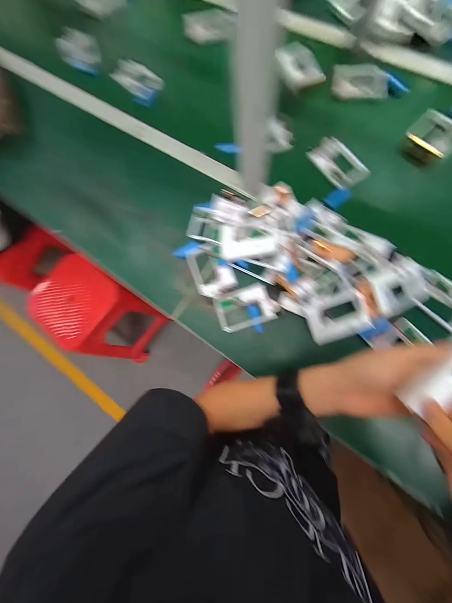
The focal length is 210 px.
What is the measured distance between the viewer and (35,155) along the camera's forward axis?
0.546m

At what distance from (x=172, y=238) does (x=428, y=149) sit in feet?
1.951

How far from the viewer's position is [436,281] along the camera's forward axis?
1.210 ft

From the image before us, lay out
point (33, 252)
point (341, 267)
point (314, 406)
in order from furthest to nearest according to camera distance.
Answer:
point (33, 252) → point (341, 267) → point (314, 406)

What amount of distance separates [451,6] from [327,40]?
270 mm

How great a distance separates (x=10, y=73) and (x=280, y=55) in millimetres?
695

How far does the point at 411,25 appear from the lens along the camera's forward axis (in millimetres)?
469

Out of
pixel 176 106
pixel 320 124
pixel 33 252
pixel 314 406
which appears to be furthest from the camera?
pixel 33 252

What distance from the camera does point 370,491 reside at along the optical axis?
0.630m

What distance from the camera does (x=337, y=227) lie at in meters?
0.408

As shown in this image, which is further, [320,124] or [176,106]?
[176,106]

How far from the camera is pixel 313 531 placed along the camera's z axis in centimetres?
22.9

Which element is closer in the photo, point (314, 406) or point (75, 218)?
point (314, 406)

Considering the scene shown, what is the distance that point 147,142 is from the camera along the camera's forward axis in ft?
1.736

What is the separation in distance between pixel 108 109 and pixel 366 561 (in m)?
1.377

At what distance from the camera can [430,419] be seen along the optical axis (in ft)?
0.679

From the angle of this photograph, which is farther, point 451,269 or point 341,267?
point 451,269

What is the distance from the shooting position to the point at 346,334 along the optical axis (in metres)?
0.358

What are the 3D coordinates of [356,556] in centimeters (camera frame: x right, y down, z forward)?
(16.3, 32.0, 26.9)

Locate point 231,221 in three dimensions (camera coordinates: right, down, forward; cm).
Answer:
(0.9, -15.0, 40.2)

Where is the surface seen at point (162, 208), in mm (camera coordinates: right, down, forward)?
(-178, -258, 599)

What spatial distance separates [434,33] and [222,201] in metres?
0.589

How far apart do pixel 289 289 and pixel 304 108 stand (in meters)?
0.467
